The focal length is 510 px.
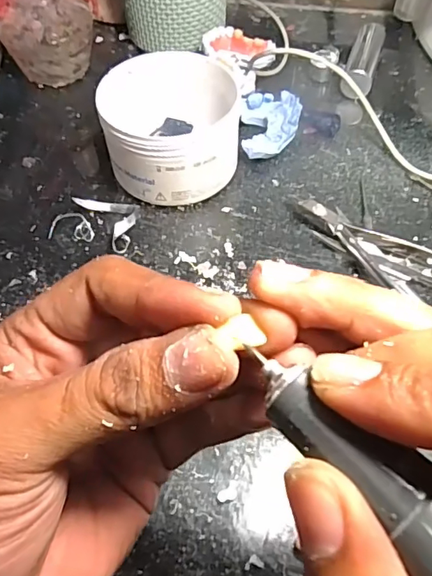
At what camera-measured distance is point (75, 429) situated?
122 millimetres

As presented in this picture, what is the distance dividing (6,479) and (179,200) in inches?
9.77

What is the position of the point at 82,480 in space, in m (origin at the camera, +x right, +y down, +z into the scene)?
(-0.043, 0.062, 0.164)

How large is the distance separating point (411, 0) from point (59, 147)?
0.328 metres

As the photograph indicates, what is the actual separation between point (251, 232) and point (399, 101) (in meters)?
0.192

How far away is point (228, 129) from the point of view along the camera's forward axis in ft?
1.090

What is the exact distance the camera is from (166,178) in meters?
0.329

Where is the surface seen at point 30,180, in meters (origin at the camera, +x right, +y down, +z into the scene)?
(-0.134, -0.078, 0.370)

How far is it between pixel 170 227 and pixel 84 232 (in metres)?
0.057

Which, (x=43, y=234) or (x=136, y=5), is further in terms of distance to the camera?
(x=136, y=5)

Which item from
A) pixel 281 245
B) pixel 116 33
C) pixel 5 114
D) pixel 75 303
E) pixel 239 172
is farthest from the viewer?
pixel 116 33

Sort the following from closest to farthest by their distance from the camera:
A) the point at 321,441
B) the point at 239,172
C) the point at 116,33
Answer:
the point at 321,441
the point at 239,172
the point at 116,33

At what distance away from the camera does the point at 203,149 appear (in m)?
0.320

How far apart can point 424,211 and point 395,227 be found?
27 millimetres

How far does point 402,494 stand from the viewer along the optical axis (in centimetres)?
9.5

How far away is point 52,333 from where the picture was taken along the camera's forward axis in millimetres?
156

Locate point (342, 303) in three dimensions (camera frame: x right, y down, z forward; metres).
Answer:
(0.030, 0.004, 0.121)

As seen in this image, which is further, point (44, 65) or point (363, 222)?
point (44, 65)

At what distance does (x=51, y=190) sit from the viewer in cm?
36.3

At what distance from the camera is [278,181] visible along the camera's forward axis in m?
0.368

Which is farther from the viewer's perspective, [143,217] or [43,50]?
[43,50]

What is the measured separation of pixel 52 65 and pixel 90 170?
0.120 meters

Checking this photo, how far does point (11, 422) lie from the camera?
0.123 metres
